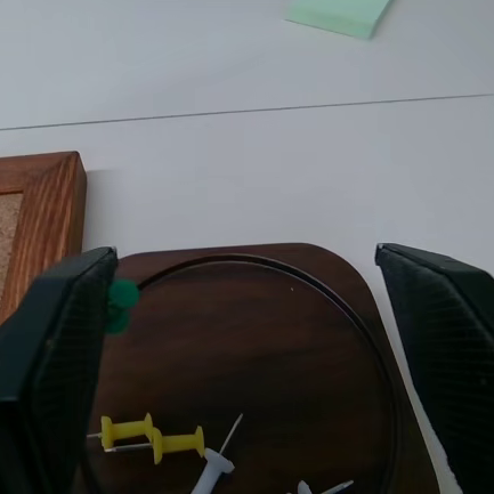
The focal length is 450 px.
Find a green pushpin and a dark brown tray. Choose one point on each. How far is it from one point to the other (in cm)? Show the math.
Green pushpin: pixel (119, 304), depth: about 9.6 cm
Dark brown tray: pixel (253, 335), depth: about 13.8 cm
Gap across the image: about 3.8 cm
Depth gap = 13.8 - 9.6 = 4.2 cm
Total distance = sqrt(gap across the image^2 + depth gap^2) = sqrt(3.8^2 + 4.2^2) = 5.7 cm
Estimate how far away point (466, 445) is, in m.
0.070
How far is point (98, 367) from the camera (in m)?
0.087
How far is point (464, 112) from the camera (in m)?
0.220
